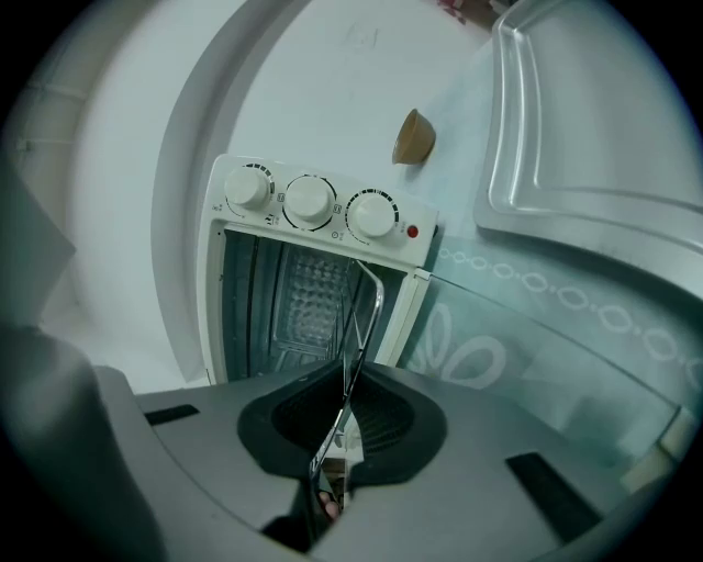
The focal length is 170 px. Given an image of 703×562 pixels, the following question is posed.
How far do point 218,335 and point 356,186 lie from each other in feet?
0.781

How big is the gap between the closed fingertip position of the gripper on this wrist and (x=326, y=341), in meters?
0.394

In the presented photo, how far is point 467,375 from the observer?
4.16 inches

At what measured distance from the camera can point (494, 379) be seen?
8.3 centimetres

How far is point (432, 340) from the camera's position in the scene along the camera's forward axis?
0.159 m

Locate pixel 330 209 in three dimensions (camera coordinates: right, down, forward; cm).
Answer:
(-1.9, -6.5, 14.5)

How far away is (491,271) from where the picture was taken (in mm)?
111

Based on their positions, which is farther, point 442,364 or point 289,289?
point 289,289

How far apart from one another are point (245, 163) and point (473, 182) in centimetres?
23.7

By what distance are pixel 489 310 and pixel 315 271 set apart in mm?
365

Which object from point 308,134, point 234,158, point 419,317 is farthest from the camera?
point 308,134

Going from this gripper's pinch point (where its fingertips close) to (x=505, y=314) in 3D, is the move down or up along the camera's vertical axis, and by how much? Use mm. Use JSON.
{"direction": "up", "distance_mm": 29}

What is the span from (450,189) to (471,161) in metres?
0.043

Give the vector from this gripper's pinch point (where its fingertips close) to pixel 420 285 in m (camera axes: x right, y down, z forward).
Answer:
(0.076, -0.047, 0.054)

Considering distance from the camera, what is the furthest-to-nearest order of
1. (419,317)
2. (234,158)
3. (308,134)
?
(308,134) → (419,317) → (234,158)

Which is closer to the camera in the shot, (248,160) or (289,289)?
(248,160)

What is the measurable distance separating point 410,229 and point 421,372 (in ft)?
0.502

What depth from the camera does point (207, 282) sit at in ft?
0.494

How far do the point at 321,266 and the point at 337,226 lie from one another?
0.866 ft

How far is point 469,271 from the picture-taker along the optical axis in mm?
134

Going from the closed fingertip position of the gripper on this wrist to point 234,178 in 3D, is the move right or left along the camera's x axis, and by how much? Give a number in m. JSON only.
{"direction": "left", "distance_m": 0.098}

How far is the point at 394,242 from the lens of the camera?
0.535ft

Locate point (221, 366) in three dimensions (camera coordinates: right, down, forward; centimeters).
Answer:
(-18.4, 12.3, 18.5)

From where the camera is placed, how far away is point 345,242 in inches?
6.19

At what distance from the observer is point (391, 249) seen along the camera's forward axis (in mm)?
164

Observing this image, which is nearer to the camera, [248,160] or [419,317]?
[248,160]

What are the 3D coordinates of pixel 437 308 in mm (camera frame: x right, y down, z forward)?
(92, 31, 165)
